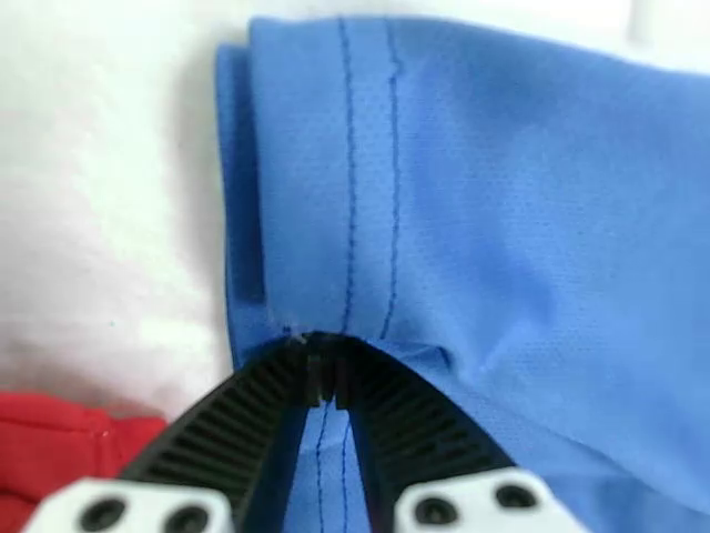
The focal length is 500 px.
1. closest to cam between the spot at [83, 396] and the spot at [73, 225]?
the spot at [73, 225]
2. Quick one: depth of the spot at [286, 262]? I need it in m. Roughly is fine.
0.11 m
3. Length of the straight line joining the spot at [83, 396] and the spot at [73, 225]? I need it in m. Roughly is fine.
0.05 m
4. Estimate how far from the lens the spot at [31, 364] is. I need it in m. Roughly is fine.
0.13 m
5. Is the spot at [172, 104] or the spot at [49, 328] the nearer one?
the spot at [172, 104]
6. Find the depth of the spot at [37, 264]. I need it in m. Roughly is fine.
0.12 m
